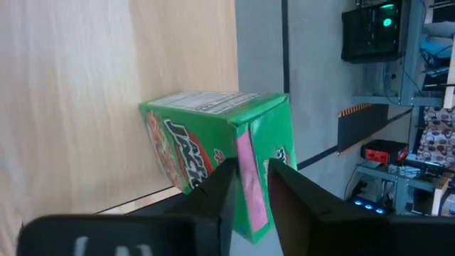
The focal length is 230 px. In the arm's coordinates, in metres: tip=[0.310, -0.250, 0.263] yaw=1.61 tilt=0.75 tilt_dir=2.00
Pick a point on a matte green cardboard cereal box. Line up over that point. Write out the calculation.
Matte green cardboard cereal box: at (214, 152)
Where the gripper would land: (247, 167)
Offset right in the picture ≈ -0.005 m
Offset up in the picture ≈ 0.005 m
Picture right, in the arm's axes = (cos(yaw), sin(yaw)) = (cos(1.61), sin(1.61)) = (-0.039, 0.999)
Picture up, in the arm's axes = (-sin(yaw), cos(yaw)) = (-0.999, -0.039)
Move = offset right × picture right + offset up × picture up = -0.005 × (-0.039, 0.999) + 0.005 × (-0.999, -0.039) = (-0.005, -0.005) m
Target = tip + move = (0.310, -0.250) + (-0.005, -0.005) = (0.305, -0.255) m
Distance to move = √((-0.005)² + (-0.005)²) = 0.007 m
Lined up before the move (within 0.02 m)? 0.007 < 0.02, so yes
